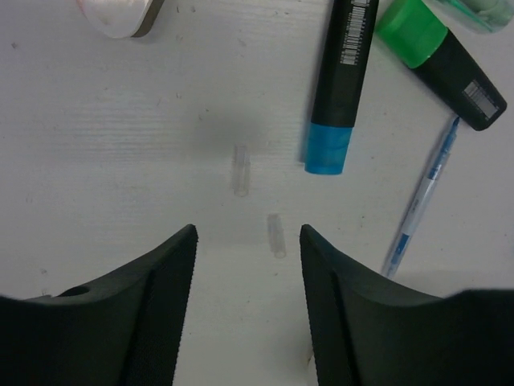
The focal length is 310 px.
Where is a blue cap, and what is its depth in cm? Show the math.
Position in the image: (328, 149)
Edge pixels: (325, 173), (330, 126)
Span in the image = √((330 − 325)² + (173 − 126)²) = 47 px
Actual span ≈ 3.0 cm
Distance = focal length × actual span / span in the image = 310 × 3.0 / 47 = 19.8 cm
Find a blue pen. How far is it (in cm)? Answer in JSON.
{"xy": [422, 197], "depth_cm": 23.3}
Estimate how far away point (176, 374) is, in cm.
30.2
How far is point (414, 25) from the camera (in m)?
0.167
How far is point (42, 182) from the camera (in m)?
0.199
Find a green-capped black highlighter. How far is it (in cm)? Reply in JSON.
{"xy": [438, 65], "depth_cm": 17.9}
